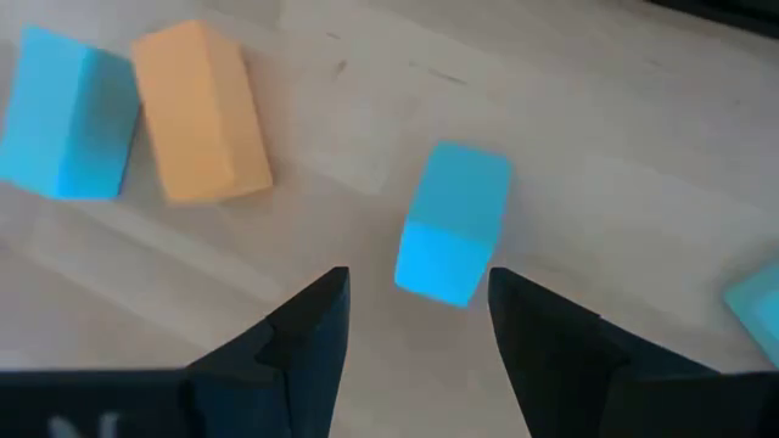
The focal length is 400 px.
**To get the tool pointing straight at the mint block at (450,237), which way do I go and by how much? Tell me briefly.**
The offset is 0.8 centimeters to the right and 0.8 centimeters up.

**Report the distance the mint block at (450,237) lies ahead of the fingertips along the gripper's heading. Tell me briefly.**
Roughly 1.4 centimeters.

